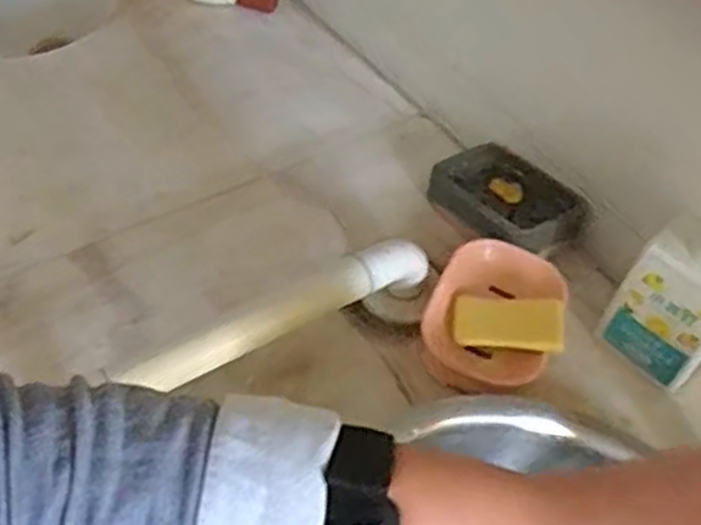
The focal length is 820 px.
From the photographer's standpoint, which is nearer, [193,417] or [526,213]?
[193,417]

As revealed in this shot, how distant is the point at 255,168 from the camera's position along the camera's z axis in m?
0.826

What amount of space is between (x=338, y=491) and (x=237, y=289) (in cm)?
46.9

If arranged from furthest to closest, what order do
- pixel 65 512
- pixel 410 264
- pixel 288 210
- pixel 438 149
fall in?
pixel 438 149, pixel 288 210, pixel 410 264, pixel 65 512

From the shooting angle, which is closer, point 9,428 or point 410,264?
point 9,428

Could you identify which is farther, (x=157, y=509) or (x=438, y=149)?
(x=438, y=149)

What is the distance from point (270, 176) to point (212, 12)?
0.962ft

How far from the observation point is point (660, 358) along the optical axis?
2.289ft

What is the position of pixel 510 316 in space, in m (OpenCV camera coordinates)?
(0.130, 0.043, 0.694)

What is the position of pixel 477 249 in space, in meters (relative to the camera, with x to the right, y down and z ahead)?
(0.110, -0.012, 0.734)

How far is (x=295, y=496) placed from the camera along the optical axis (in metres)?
0.278

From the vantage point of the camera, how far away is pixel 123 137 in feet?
2.724

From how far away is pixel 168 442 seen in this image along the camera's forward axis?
0.282 m

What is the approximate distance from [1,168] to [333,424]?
0.605 m

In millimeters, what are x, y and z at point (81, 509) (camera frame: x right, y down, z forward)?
(-88, 81, 268)

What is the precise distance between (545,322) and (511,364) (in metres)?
0.045

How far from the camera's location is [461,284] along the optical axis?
0.714 metres

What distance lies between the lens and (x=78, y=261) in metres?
0.720

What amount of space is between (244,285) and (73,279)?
0.151 m

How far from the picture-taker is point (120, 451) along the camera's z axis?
0.277 m

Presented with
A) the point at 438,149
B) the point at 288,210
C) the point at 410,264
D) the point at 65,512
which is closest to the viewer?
the point at 65,512

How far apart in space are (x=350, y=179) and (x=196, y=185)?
15.8 cm

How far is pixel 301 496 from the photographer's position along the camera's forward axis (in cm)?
27.9
